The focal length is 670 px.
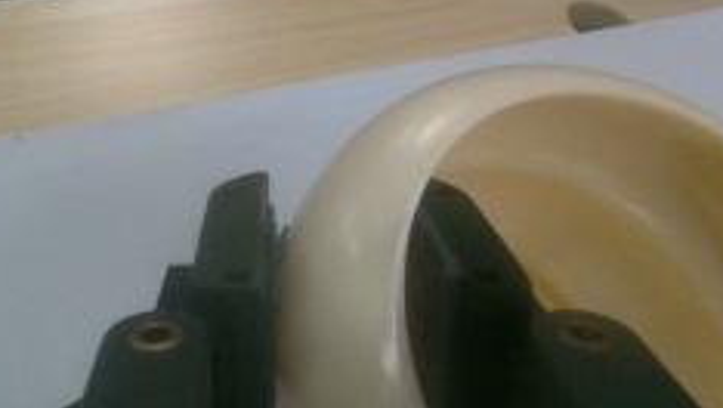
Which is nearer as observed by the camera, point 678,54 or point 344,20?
point 344,20

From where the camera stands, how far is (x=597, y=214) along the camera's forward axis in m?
0.14

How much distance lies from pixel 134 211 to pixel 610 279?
151mm

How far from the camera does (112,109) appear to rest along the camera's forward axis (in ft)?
0.90

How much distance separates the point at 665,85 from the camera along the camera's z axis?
374 millimetres

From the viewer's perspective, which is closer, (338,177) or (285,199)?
(338,177)

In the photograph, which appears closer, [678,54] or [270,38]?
[270,38]

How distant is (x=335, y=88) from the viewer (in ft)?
0.96

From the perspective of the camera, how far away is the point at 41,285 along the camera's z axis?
19.8 centimetres

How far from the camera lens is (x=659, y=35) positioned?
404mm

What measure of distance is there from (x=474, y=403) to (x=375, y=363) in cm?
1.4

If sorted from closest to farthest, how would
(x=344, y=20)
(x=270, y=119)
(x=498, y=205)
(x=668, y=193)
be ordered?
(x=668, y=193) → (x=498, y=205) → (x=270, y=119) → (x=344, y=20)

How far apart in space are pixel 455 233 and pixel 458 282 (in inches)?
0.42

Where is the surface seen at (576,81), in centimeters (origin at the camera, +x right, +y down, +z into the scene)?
(3.1, -1.8, 10.4)

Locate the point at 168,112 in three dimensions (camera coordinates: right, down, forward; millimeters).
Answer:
(-76, -36, 255)

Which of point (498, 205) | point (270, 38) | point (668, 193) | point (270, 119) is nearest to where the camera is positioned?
point (668, 193)

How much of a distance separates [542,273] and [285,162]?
0.12m

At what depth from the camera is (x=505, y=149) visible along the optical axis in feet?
0.40

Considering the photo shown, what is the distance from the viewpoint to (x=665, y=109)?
0.348ft

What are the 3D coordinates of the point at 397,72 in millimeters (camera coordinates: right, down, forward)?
(15, -60, 312)

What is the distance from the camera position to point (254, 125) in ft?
0.87

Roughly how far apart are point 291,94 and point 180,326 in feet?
0.73

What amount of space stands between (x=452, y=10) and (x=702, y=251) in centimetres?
30.1
